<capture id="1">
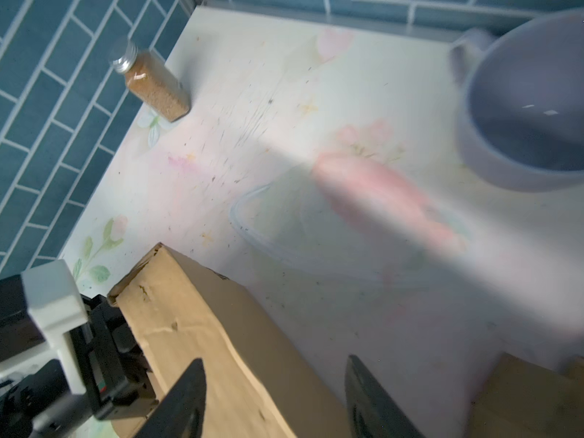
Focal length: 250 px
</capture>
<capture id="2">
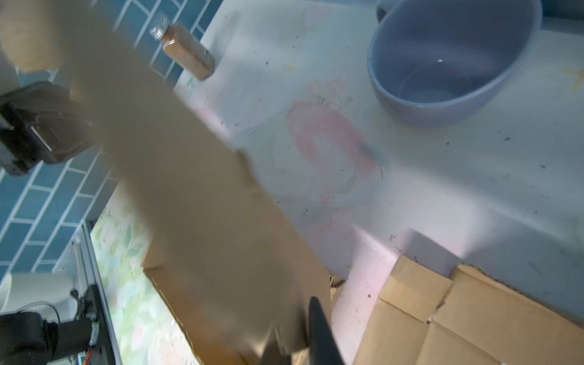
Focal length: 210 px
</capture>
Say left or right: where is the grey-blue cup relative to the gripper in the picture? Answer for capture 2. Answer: right
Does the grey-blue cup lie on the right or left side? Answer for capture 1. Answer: right
